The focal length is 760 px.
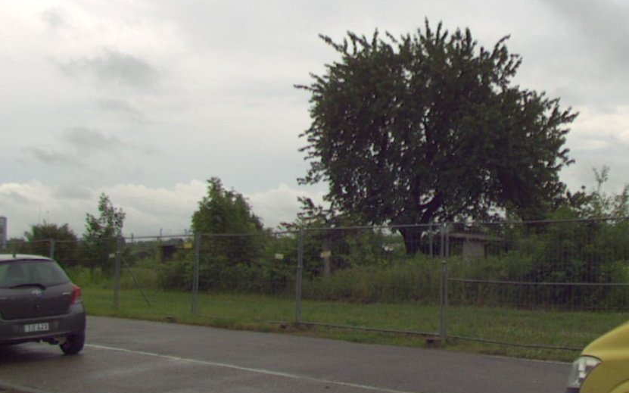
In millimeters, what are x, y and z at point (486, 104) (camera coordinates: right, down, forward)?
(7290, -3805, 31692)

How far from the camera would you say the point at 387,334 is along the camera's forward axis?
12767 mm

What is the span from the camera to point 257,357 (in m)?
11.2

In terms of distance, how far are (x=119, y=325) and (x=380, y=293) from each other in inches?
334

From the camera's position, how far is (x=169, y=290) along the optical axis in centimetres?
3088

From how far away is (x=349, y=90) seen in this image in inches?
1269

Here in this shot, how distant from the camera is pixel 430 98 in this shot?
102ft

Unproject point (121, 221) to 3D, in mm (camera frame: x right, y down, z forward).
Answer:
(-10840, 1419, 43792)

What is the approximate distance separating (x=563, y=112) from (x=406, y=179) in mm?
7285

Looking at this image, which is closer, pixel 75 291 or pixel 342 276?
pixel 75 291

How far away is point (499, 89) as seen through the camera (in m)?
31.0

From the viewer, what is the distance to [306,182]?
3353 centimetres

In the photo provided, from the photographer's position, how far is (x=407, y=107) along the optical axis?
103ft

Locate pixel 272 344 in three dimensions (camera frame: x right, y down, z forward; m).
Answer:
(-0.68, 2.41, 12.58)

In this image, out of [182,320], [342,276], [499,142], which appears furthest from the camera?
[499,142]

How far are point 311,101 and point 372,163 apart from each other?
417 centimetres

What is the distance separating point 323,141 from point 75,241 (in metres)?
17.0

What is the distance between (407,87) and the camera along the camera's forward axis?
32.1 m

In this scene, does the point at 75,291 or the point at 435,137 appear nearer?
the point at 75,291

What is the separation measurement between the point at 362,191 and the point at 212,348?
2341cm

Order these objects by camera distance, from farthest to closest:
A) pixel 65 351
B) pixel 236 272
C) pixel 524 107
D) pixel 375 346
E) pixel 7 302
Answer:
pixel 524 107 → pixel 236 272 → pixel 375 346 → pixel 65 351 → pixel 7 302

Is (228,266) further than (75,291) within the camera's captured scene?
Yes

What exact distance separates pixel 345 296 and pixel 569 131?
48.6ft
